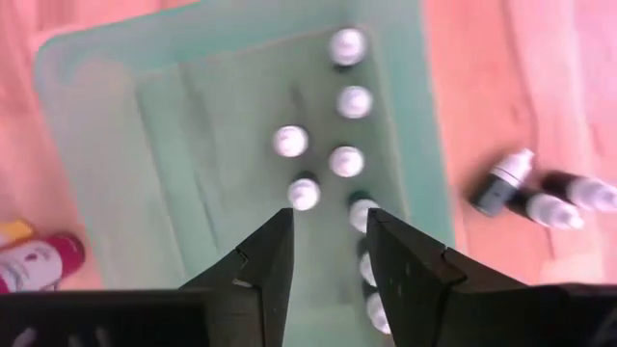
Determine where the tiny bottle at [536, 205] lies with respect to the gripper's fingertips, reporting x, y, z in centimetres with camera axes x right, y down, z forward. (12.7, 0.2, 7.5)
